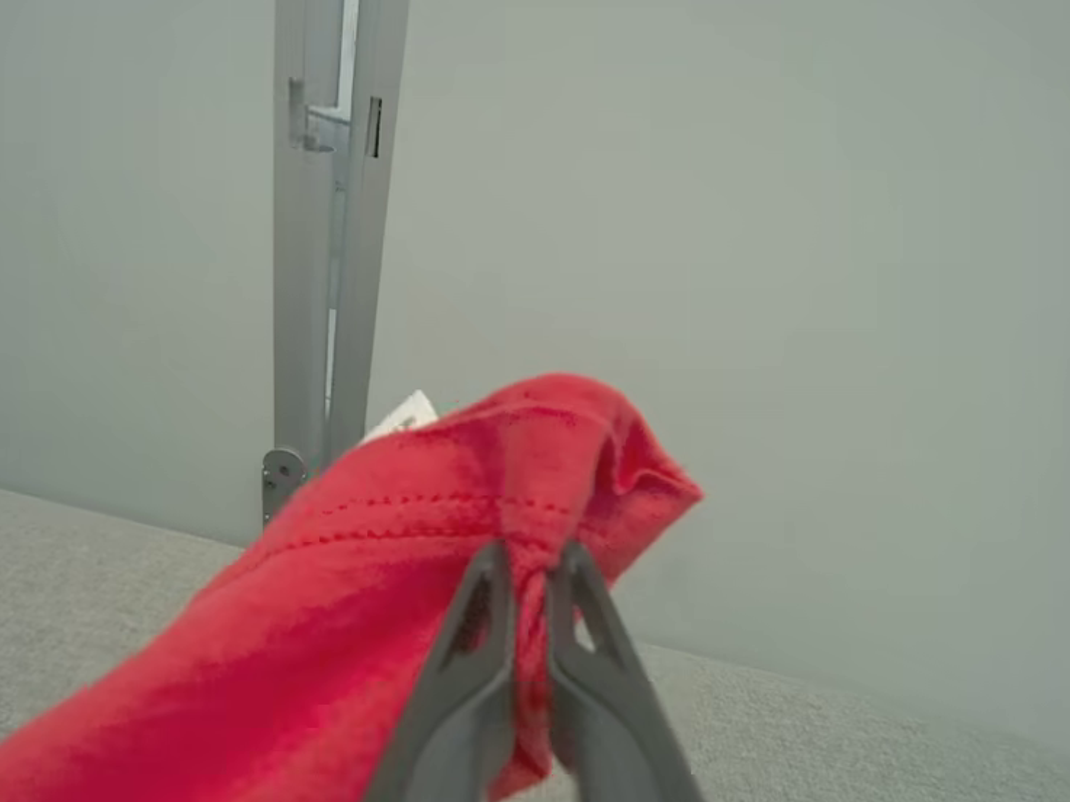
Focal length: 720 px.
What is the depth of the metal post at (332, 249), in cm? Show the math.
Physical span ≈ 7.6 cm
Edge pixels: (274, 248), (384, 251)
Span in the image = √((384 − 274)² + (251 − 248)²) = 110 px
Distance = focal length × physical span / span in the image = 720 × 7.6 / 110 = 49.7 cm
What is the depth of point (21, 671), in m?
0.23
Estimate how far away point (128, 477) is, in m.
0.62
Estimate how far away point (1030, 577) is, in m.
0.57
